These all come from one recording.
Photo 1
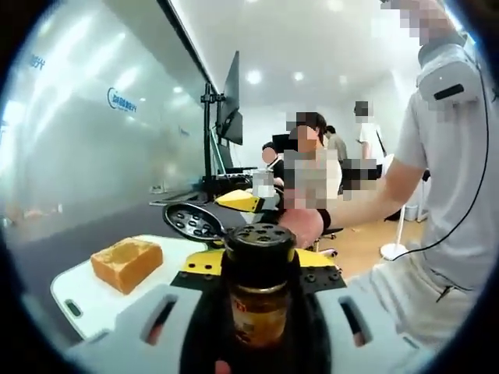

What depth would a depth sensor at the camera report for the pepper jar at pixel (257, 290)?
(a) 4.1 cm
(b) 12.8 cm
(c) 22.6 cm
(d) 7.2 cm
d
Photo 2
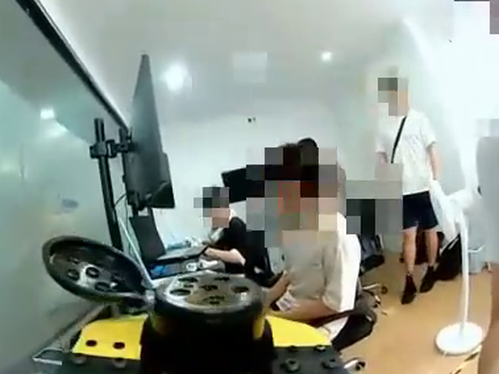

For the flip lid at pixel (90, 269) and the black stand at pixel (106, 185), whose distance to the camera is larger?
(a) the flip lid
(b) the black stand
b
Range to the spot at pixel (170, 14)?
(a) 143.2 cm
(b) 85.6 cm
a
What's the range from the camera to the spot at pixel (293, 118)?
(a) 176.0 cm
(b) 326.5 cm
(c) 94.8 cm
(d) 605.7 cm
b
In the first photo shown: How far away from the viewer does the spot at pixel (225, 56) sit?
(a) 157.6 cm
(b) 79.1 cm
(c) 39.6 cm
a
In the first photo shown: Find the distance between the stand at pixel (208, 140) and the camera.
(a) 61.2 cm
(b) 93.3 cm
b
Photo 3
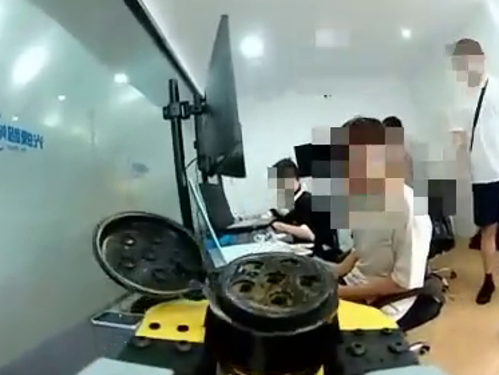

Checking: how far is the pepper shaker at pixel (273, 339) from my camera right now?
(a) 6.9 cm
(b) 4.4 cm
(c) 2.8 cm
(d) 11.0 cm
a
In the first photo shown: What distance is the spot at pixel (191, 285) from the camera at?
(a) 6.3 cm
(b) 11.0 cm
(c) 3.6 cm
a
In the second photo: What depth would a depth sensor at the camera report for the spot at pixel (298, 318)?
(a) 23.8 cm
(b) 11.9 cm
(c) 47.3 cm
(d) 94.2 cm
d
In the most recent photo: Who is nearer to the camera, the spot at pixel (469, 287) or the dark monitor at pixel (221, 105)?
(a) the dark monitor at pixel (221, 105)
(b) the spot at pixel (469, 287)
a
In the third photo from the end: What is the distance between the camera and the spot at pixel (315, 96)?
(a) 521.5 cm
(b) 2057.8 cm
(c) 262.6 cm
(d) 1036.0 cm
c
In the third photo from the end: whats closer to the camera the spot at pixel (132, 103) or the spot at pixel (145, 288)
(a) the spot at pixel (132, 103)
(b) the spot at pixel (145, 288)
b
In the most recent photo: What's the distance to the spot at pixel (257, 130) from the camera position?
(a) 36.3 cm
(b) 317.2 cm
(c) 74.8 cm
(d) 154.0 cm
b
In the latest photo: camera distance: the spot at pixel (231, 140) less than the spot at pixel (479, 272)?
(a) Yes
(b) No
a
